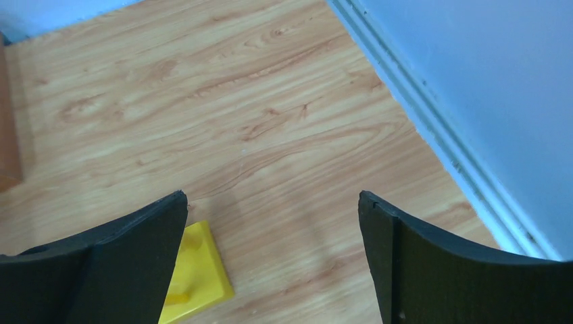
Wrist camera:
how far away is the surface at (282,232) from the camera in this shot
Roughly is fine. Use a full sentence.
The distance from the camera to the surface at (282,232) comes out to 29 cm.

Give the 3D distance separating the surface at (530,50) and the surface at (199,119). Roughly is fine. Use a full sentence.
As the crow flies, the surface at (530,50) to the surface at (199,119) is 33 cm.

how about the surface at (530,50), is it farther than 19 cm from the camera
Write 1 for yes and 0 for no.
1

How far does the camera sit from the surface at (78,126)? Roughly is fine. Use a full sentence.
From the lens, the surface at (78,126) is about 35 cm away.

How much greater is the camera distance to the surface at (271,183) than to the surface at (468,281)? Roughly is fine. Use a full sentence.
The distance from the camera to the surface at (271,183) minus the distance to the surface at (468,281) comes out to 25 cm.

